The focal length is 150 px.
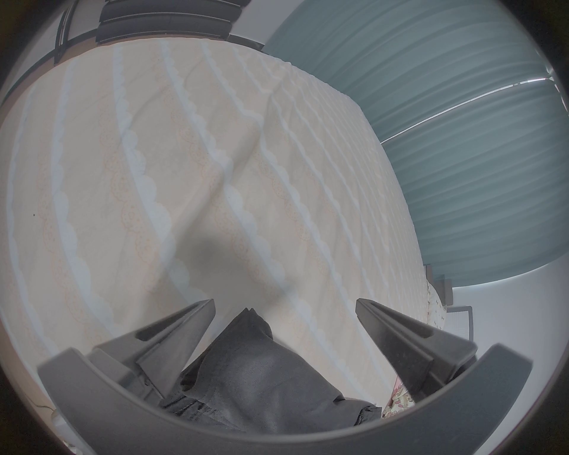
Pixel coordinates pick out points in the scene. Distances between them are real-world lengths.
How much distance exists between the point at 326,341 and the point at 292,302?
9.2 centimetres

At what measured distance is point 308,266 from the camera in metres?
0.19

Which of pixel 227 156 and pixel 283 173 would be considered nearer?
pixel 227 156

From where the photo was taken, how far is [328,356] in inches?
6.93

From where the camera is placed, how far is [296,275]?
173 millimetres

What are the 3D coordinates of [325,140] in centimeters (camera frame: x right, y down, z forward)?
(9.0, -18.8, 30.3)

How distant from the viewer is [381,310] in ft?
0.22

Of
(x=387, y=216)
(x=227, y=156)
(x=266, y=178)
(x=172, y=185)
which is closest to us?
(x=172, y=185)

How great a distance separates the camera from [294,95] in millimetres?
284

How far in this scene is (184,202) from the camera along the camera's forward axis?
0.12m

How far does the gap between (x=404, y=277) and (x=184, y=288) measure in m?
0.65

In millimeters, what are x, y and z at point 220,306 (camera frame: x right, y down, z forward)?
(-55, 68, 117)

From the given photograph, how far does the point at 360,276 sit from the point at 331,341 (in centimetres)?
12.8

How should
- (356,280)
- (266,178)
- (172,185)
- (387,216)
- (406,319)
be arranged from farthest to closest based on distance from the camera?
1. (387,216)
2. (356,280)
3. (266,178)
4. (172,185)
5. (406,319)

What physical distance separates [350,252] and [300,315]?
0.15m

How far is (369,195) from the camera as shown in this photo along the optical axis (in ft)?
1.24

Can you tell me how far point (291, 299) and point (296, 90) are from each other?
0.44 meters

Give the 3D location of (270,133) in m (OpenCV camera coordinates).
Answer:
(-0.020, -0.137, 0.204)

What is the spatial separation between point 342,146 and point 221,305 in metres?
0.41

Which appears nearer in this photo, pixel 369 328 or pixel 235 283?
pixel 369 328

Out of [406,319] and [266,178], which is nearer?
[406,319]

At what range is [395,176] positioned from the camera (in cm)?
82.8

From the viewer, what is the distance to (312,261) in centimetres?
19.4
